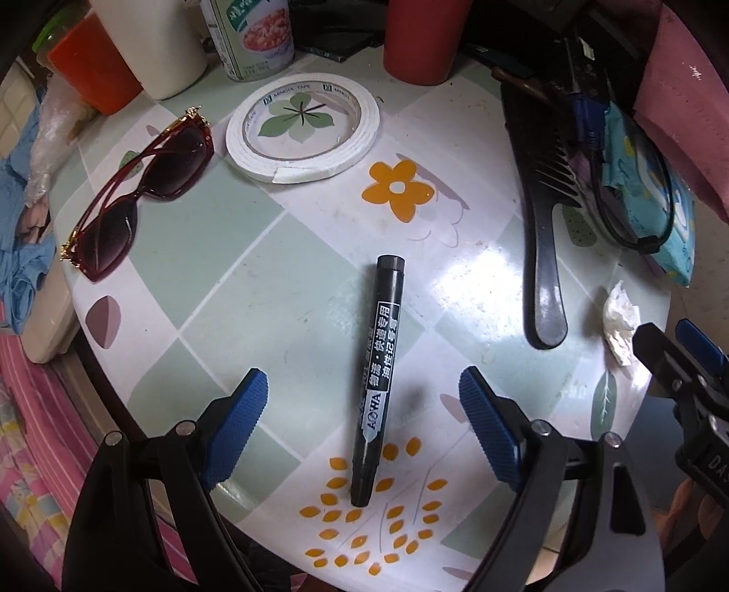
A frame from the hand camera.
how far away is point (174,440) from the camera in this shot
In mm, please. 62 millimetres
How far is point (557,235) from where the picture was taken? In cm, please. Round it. 16 centimetres
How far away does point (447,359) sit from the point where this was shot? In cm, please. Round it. 14 centimetres
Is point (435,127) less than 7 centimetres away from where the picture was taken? no
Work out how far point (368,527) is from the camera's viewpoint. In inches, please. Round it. 5 inches
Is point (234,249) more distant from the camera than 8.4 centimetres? yes
